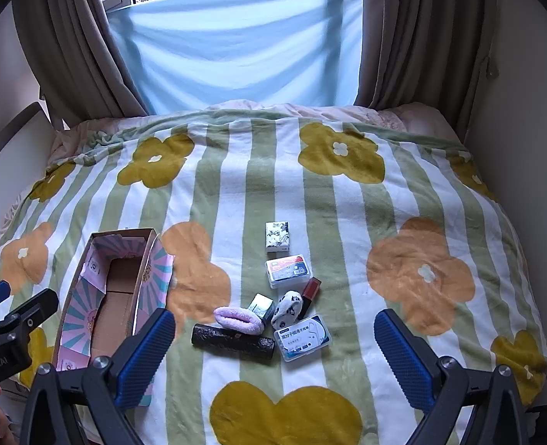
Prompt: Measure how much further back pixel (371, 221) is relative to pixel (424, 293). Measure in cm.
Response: 11.4

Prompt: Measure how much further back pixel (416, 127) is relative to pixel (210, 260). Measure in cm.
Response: 24.5

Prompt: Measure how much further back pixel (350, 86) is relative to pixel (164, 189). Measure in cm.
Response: 33.9

